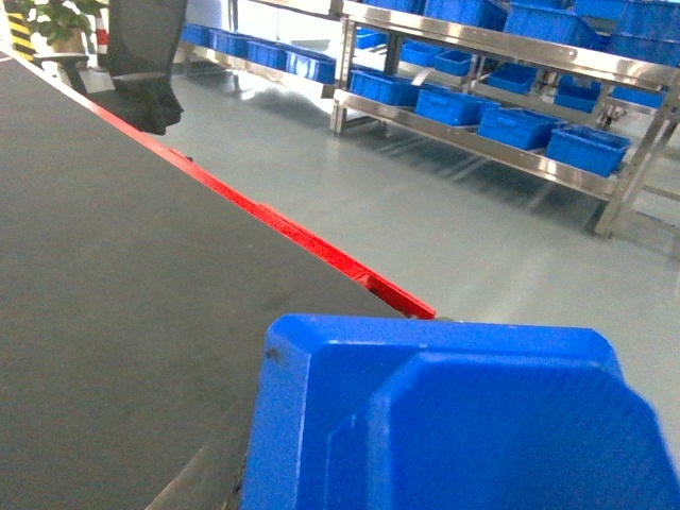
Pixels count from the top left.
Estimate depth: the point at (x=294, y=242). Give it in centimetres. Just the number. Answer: 59.0
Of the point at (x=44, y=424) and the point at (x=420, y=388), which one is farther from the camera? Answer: point at (x=44, y=424)
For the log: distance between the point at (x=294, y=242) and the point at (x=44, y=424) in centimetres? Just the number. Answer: 34.1
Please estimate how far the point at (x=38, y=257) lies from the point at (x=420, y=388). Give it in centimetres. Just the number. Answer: 57.9
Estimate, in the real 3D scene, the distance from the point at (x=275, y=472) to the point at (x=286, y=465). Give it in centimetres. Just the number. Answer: 0.4
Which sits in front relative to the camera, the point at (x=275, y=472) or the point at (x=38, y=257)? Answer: point at (x=275, y=472)
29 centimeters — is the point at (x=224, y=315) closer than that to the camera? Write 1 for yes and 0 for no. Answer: 0
